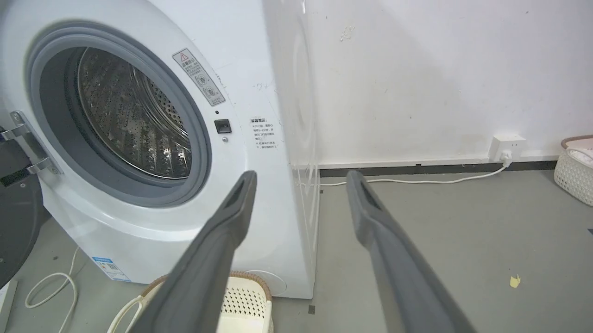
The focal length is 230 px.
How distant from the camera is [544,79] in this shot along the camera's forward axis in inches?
27.21

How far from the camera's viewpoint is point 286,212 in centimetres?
39.3

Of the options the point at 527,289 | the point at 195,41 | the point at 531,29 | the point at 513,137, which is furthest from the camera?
the point at 513,137

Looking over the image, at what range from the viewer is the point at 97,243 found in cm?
55.2

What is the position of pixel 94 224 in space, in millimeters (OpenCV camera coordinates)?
(-465, 143, 508)

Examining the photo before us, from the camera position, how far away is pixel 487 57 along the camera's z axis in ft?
2.240

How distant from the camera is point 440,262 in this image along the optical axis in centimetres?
60.1

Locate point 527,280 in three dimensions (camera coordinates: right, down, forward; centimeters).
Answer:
(58.0, 29.6, 52.6)

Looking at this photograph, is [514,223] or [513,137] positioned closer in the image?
[514,223]

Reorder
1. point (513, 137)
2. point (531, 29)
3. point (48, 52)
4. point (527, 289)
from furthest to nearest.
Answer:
point (513, 137) → point (531, 29) → point (527, 289) → point (48, 52)

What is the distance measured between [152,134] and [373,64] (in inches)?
27.98

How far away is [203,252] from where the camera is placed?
6.8cm

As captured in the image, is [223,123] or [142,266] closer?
[223,123]

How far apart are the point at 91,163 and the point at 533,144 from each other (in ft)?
4.459

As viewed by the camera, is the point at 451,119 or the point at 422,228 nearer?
the point at 422,228

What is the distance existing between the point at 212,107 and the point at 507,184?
1.035 metres

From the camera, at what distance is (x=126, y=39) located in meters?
0.297

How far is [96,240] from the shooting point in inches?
21.38

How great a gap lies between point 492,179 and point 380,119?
1.629 ft

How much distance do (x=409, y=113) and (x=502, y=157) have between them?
0.391 meters

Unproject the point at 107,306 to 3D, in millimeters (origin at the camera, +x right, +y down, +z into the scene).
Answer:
(-533, 412, 614)

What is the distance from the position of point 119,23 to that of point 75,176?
361mm

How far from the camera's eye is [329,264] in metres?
0.646
